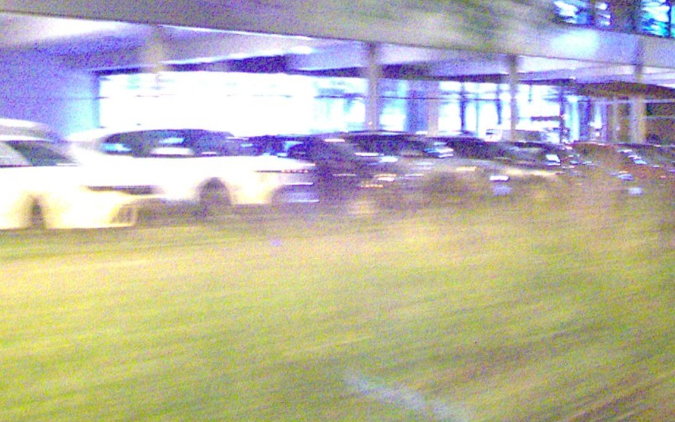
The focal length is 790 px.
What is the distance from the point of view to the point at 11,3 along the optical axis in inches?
480

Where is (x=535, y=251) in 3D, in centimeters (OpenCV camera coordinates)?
(131, 25, 538)

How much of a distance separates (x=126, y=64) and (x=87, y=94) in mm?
3052

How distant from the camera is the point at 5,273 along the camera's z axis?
23.1ft

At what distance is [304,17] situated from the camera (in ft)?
54.3

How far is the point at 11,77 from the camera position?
1002 inches

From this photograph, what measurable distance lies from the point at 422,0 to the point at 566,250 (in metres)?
2.18

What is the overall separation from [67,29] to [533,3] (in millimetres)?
12513

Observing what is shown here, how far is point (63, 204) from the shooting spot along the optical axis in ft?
28.0

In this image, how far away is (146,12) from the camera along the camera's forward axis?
45.7ft

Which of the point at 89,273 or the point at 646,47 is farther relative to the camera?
the point at 646,47

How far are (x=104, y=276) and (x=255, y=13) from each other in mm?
9594

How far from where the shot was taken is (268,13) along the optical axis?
624 inches

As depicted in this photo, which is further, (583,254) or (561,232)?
(561,232)

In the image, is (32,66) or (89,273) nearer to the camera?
(89,273)

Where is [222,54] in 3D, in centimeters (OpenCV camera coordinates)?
(-329, -430, 2198)

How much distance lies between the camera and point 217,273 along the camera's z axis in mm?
7622

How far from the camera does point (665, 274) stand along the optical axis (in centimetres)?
572

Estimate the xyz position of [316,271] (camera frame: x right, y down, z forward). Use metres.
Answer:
(-0.22, 0.58, 8.00)

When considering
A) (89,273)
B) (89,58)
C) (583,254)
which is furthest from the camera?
(89,58)

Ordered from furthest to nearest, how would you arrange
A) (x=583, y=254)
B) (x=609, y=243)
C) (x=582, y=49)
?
(x=582, y=49) > (x=609, y=243) > (x=583, y=254)

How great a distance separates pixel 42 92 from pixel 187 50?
22.2 feet

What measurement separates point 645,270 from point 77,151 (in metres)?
7.38
